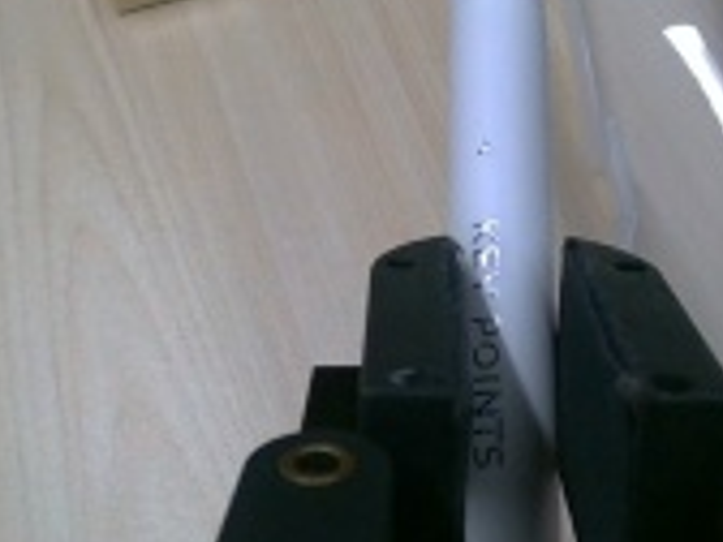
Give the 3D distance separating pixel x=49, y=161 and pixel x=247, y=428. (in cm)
8.1 cm
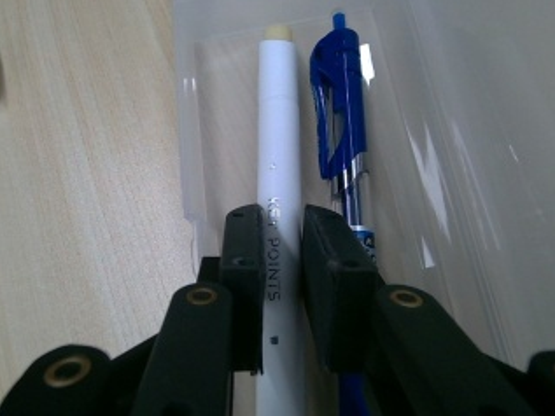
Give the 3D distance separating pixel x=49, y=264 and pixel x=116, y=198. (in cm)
3.1 cm
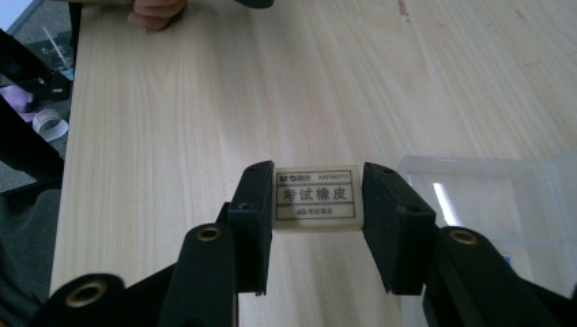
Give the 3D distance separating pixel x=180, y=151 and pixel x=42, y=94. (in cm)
117.5 cm
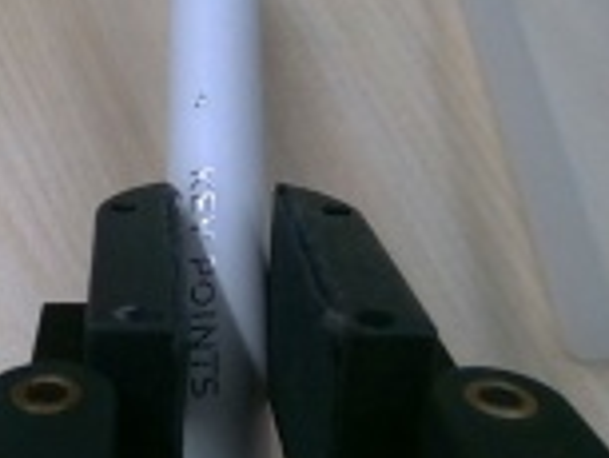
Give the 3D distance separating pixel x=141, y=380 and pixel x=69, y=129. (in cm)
9.0 cm
